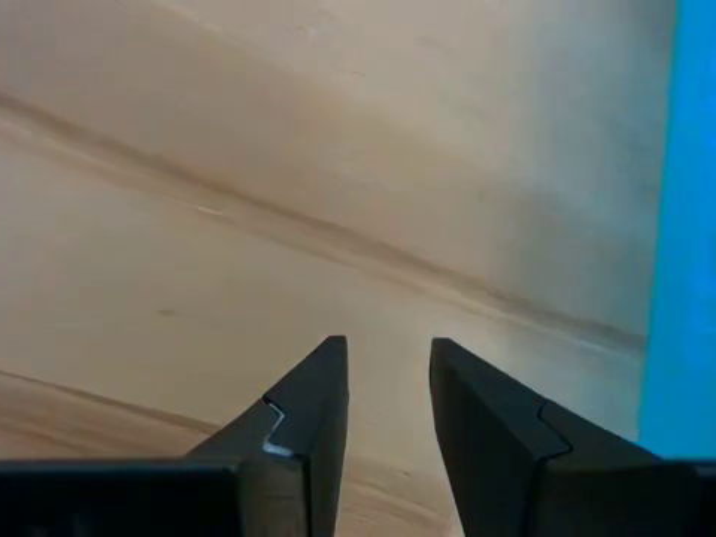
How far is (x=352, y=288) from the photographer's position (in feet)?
0.42

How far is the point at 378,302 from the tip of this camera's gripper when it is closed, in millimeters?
23

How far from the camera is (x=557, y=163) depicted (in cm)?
14.1

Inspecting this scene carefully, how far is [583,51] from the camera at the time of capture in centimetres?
13.9

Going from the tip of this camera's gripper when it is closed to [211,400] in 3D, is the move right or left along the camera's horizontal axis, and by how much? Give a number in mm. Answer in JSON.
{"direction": "left", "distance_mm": 44}

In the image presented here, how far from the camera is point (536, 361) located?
0.15 metres

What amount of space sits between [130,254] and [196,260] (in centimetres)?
1.5

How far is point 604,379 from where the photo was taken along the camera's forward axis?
15.6cm

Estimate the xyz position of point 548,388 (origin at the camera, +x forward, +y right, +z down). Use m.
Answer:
(0.150, 0.059, 0.037)

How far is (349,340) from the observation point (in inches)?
5.07

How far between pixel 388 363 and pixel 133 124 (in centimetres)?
8.7

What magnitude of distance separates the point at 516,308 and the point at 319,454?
0.09 m

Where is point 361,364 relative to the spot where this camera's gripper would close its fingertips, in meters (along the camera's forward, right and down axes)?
(0.021, -0.006, 0.006)

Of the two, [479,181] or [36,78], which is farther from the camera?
[479,181]

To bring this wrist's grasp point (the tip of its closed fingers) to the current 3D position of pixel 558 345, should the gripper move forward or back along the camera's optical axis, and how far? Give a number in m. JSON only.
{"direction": "forward", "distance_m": 0.040}

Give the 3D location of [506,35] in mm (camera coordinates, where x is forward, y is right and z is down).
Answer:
(131, 40, -63)

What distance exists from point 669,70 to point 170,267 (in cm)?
15.5

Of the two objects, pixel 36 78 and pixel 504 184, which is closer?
pixel 36 78

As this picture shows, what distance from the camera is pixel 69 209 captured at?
10.5cm

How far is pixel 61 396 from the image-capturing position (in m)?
0.11

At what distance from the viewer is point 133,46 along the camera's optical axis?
105 millimetres

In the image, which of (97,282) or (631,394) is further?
(631,394)

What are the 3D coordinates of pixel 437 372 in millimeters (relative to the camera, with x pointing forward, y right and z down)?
(96, 16, 21)

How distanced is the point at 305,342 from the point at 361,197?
0.04 metres
